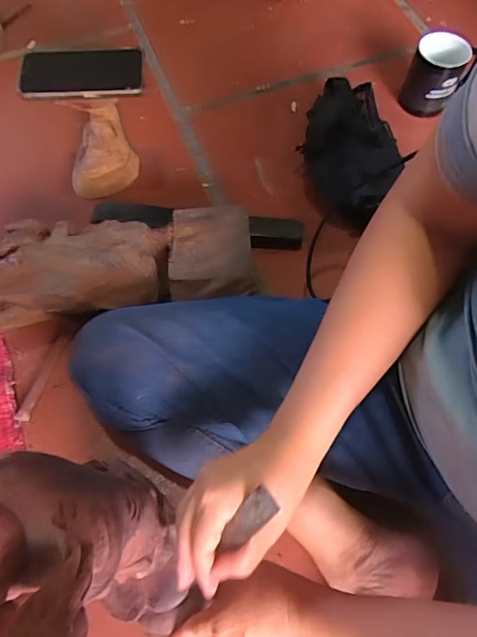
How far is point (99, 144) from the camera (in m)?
0.589
